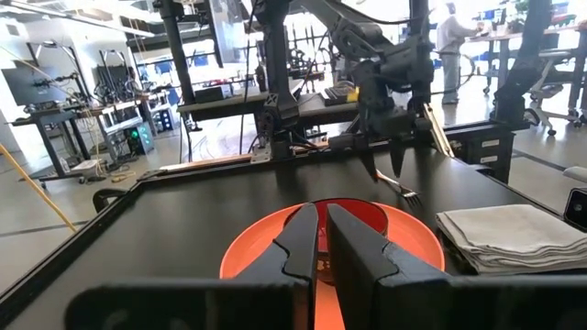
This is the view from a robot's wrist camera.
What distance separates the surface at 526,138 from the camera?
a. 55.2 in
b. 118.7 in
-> b. 118.7 in
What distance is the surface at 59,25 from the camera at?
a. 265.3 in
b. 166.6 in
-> b. 166.6 in
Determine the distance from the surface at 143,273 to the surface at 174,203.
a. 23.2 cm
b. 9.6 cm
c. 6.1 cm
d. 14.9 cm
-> a. 23.2 cm
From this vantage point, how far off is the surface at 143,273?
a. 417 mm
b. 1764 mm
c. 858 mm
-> a. 417 mm
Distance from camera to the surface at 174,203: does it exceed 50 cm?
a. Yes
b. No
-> a. Yes
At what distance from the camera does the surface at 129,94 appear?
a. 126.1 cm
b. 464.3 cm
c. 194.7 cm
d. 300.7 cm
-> b. 464.3 cm
